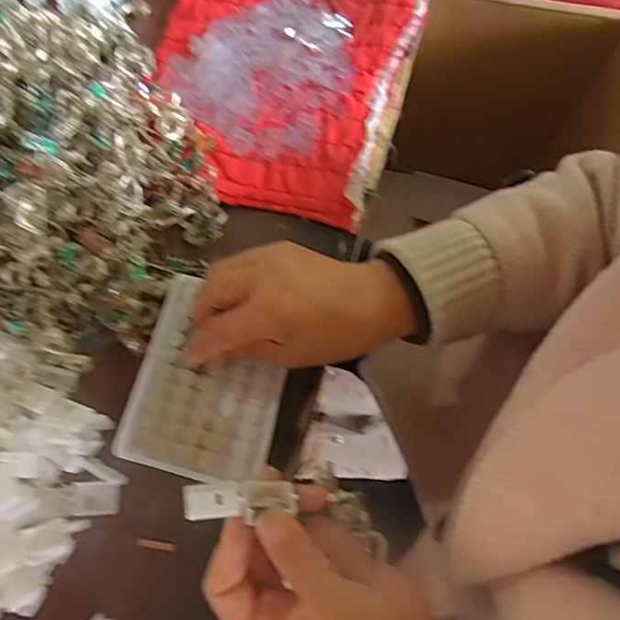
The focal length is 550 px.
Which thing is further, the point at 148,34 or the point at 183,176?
the point at 148,34

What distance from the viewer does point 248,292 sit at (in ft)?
1.038

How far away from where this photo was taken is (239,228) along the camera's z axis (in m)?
0.431

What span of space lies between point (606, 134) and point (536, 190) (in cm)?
79.5

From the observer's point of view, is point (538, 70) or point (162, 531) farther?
point (538, 70)

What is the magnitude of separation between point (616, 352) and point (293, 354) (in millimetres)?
160

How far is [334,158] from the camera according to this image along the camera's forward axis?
0.447 metres

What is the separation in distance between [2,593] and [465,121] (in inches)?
40.31

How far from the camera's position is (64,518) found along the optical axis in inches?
13.38

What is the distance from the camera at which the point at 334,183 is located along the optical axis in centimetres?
43.6

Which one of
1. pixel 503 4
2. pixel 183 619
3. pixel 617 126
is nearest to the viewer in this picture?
pixel 183 619

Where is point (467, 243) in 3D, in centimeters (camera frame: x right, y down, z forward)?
(9.6, -4.3, 35.0)

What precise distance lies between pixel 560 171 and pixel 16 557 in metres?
0.423

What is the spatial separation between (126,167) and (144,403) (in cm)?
17.0

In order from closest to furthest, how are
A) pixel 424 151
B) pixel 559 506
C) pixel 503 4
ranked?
pixel 559 506 < pixel 503 4 < pixel 424 151

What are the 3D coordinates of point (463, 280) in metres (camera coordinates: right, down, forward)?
(0.090, -0.019, 0.338)

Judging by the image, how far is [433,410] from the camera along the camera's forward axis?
0.479m

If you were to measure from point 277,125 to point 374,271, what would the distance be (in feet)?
0.612

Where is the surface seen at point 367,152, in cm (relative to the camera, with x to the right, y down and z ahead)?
(4.6, -13.1, 44.9)

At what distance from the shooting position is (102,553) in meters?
0.344

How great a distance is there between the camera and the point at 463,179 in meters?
1.200

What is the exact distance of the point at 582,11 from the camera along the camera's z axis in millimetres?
799

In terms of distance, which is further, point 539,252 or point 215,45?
point 215,45
